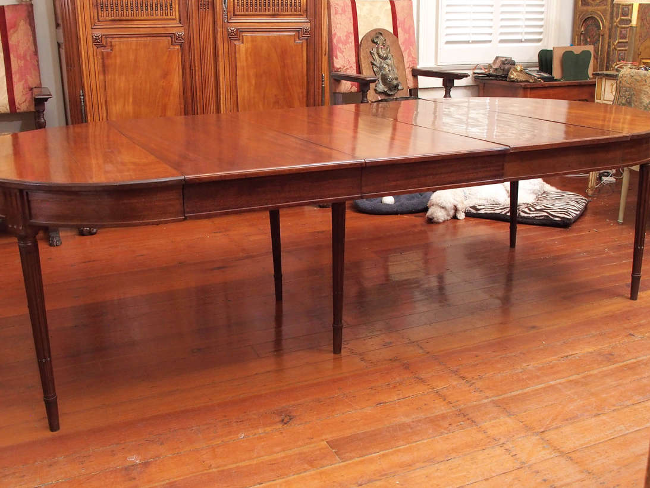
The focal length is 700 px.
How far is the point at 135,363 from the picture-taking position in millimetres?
2351

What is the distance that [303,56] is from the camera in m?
4.11

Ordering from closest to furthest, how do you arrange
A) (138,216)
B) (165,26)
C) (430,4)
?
(138,216), (165,26), (430,4)

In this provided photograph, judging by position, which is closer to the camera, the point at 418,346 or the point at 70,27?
the point at 418,346

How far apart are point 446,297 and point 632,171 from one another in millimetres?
2582

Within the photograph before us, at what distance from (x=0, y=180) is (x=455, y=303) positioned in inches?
70.0

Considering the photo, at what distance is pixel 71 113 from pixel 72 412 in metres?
2.13

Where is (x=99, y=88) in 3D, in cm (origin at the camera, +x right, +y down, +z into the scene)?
(-118, -81, 365)

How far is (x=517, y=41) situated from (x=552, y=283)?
303cm

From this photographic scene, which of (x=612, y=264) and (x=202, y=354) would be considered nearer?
(x=202, y=354)

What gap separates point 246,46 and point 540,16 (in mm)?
2696

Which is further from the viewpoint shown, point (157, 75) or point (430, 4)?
point (430, 4)

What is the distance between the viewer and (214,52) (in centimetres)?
389

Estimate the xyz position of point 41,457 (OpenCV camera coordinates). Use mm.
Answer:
(-751, 566, 1836)

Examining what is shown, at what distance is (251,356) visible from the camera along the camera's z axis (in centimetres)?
240

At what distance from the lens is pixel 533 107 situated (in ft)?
9.86

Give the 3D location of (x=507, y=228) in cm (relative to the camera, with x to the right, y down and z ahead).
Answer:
(99, -8, 384)

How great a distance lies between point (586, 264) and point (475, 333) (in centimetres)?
96

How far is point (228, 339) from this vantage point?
99.5 inches

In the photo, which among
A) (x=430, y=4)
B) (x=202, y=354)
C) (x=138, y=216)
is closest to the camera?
(x=138, y=216)

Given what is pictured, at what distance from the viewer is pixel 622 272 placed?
10.3ft

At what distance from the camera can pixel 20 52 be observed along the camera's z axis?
3.73 m

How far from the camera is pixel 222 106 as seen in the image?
3971 millimetres
